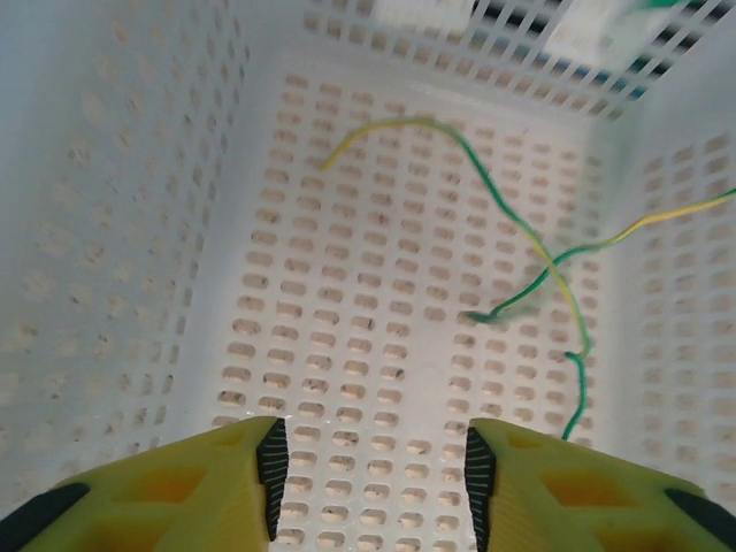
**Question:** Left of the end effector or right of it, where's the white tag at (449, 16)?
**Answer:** right

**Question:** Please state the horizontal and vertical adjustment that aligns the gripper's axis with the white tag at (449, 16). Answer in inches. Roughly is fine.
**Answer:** 1in to the right and 3in up

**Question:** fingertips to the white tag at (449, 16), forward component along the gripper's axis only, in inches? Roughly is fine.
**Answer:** approximately 6in

